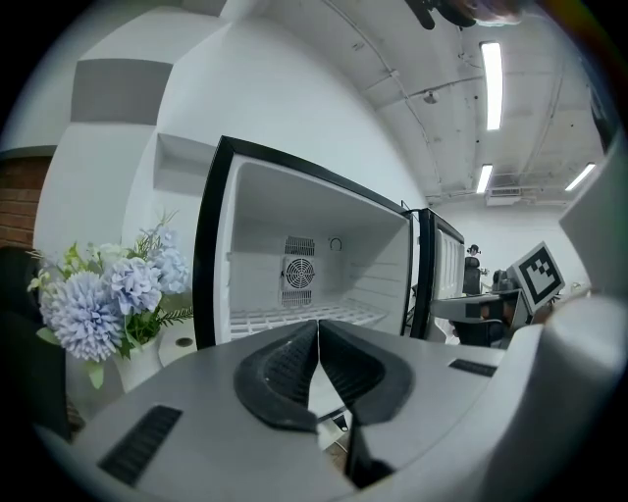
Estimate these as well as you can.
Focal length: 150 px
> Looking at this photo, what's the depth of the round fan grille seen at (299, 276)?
15.5in.
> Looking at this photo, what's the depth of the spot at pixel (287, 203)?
10.0in.
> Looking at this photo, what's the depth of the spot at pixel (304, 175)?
7.0in.
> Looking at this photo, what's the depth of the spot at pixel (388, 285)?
13.8in.
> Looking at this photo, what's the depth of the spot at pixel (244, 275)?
12.8in.
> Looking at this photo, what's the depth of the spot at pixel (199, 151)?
15.3in.
